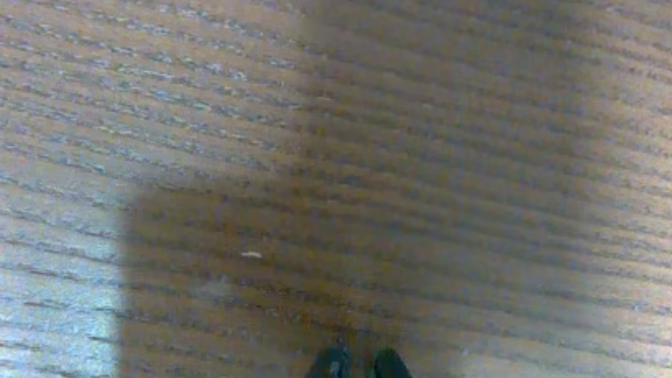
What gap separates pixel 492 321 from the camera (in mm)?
101

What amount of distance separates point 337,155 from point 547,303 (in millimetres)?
50

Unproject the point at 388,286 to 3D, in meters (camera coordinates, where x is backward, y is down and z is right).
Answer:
(-0.098, 0.018, 0.010)

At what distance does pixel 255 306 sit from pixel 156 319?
1.7 cm

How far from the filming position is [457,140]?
9.7cm

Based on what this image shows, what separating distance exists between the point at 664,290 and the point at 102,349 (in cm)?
10.7

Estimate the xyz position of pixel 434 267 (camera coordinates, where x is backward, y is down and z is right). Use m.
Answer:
(-0.099, 0.014, 0.018)

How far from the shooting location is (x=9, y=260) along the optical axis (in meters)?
0.09

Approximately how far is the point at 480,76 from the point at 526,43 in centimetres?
1.1

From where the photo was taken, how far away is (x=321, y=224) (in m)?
0.10

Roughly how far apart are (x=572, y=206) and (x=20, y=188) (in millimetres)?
99

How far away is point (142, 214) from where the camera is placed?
0.304 ft

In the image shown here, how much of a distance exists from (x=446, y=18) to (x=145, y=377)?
8.3cm

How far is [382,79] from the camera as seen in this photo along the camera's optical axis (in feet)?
0.31

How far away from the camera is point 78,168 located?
9.1 cm

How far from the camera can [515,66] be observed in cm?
9.8

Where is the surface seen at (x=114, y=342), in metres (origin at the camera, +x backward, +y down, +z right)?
(-0.094, 0.027, -0.038)

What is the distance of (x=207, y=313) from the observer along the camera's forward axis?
0.10 meters
